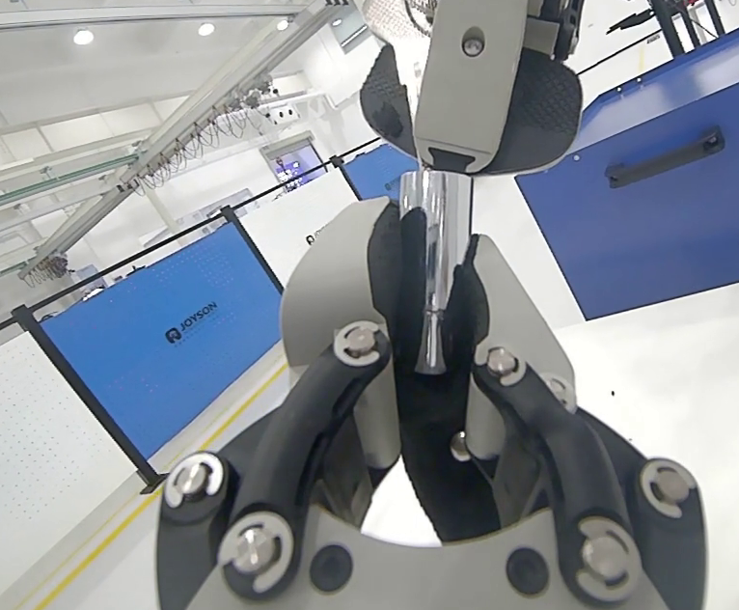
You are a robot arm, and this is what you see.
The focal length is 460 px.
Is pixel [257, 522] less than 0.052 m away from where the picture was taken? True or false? False.
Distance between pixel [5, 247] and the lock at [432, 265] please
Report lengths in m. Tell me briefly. roughly 7.43 m
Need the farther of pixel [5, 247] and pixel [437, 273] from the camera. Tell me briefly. Pixel [5, 247] is the farther one.
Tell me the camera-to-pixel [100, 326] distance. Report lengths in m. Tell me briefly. Estimated at 2.95 m.
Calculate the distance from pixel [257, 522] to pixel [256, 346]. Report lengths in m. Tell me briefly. Roughly 3.71 m in a straight line.
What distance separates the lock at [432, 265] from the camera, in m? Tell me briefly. It's about 0.11 m away.
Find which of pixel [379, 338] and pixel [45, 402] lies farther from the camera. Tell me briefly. Pixel [45, 402] is further.
